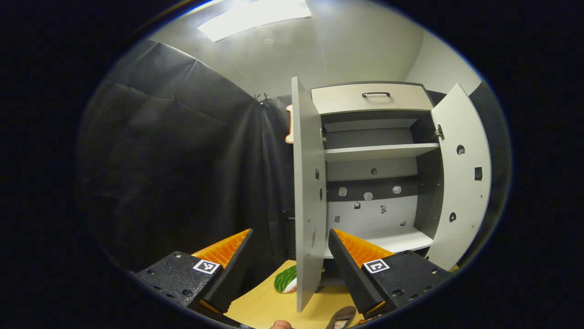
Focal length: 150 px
Q1. Camera-to-point at column 265, row 208 range?
A1. 846 mm.

Q2. Which has the lower depth value, the point at column 305, row 192 or the point at column 281, row 107?
A2. The point at column 305, row 192.

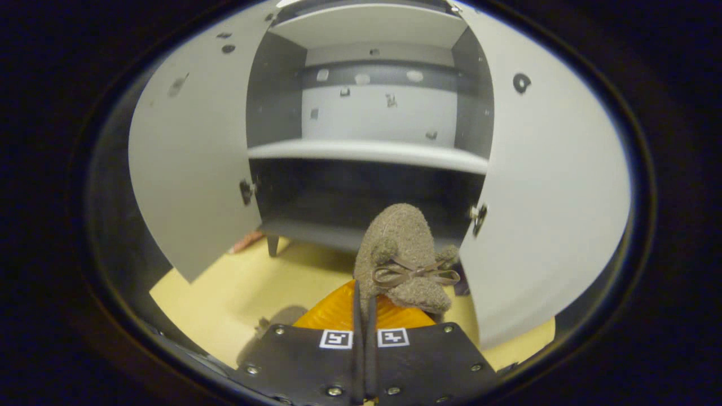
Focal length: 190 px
Q3. Camera-to-point at column 461, row 308 range?
A3. 290 mm.

Q4. Which has the lower depth value, the point at column 291, row 160 or the point at column 227, row 222?
A4. The point at column 227, row 222.

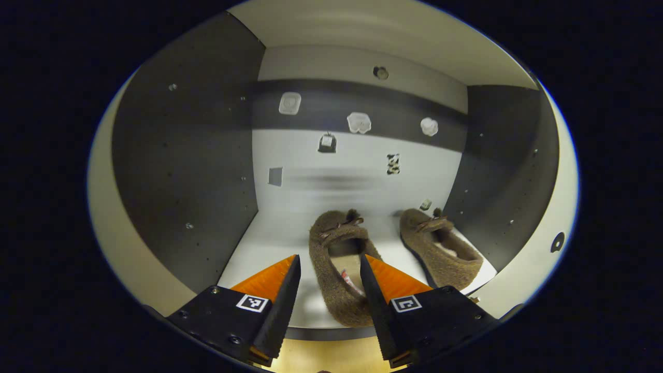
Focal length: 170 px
Q5. Camera-to-point at column 369, row 143 range?
A5. 297 mm.

Q6. Which has the lower depth value, the point at column 218, row 167 or the point at column 302, row 303?
A6. The point at column 302, row 303.

